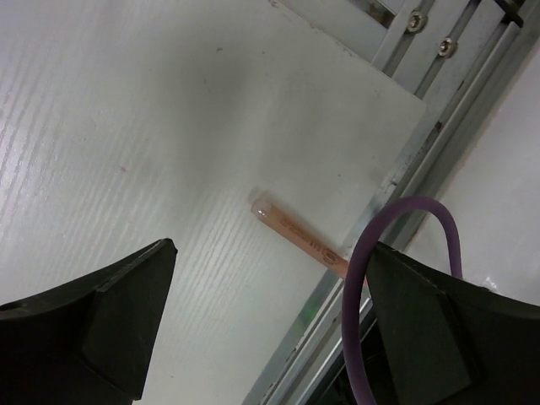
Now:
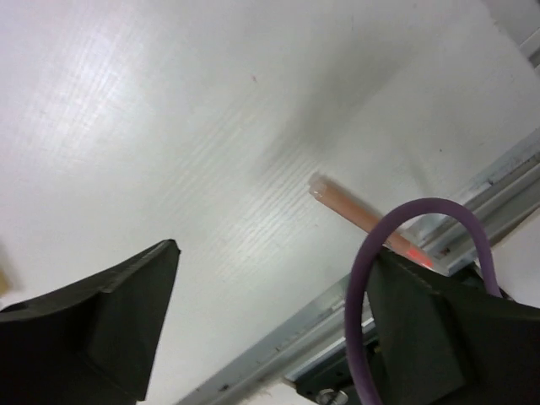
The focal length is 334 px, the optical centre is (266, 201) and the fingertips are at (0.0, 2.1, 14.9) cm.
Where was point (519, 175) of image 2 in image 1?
[416, 168]
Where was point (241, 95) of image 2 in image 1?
[114, 190]
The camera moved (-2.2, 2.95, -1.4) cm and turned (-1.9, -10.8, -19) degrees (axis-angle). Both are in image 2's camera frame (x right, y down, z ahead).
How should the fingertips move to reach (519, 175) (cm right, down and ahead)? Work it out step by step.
Same point in image 1: (416, 168)
Lens distortion: small
With the camera's turn undone = (416, 168) rotated by (1.9, 10.8, 19) degrees = (504, 220)
Shift in y = 220 − 175 = 45 px
Pixels from centre = 220 − 201 = 19 px
Depth = (focal length × move down − pixels from centre × move ahead) ÷ shift = (334 × 2.95 − 19 × (-1.4)) ÷ 45 = (985.3 − (-26.6)) ÷ 45 = 1011.9 ÷ 45 = 22.5 cm
Right of the camera ≈ 17.3 cm
Down from the camera ≈ -1.7 cm
From the fingertips = (right, down, depth) − fingertips = (17.3, -1.7, 22.5) − (0.0, 2.1, 14.9) = (17.3, -3.8, 7.6) cm
Would closing now pinch that exact spot? no
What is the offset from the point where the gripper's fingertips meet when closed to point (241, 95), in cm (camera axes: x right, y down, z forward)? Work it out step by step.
Same point in image 1: (114, 190)
Lens distortion: small
With the camera's turn undone = (114, 190) rotated by (1.9, 10.8, 19) degrees = (196, 144)
Shift in y = 144 − 95 = 49 px
Pixels from centre = 144 − 201 = -57 px
Depth = (focal length × move down − pixels from centre × move ahead) ÷ shift = (334 × 2.95 − (-57) × (-1.4)) ÷ 49 = (985.3 − 79.8) ÷ 49 = 905.5 ÷ 49 = 18.5 cm
Right of the camera = (x − centre x) × depth ÷ focal length = (241 − 266) × 18.5 ÷ 334 = -1.4 cm
Down from the camera = (y − centre y) × depth ÷ focal length = (95 − 201) × 18.5 ÷ 334 = -5.9 cm
From the fingertips = (right, down, depth) − fingertips = (-1.4, -5.9, 18.5) − (0.0, 2.1, 14.9) = (-1.4, -8.0, 3.6) cm
Would closing now pinch that exact spot? no
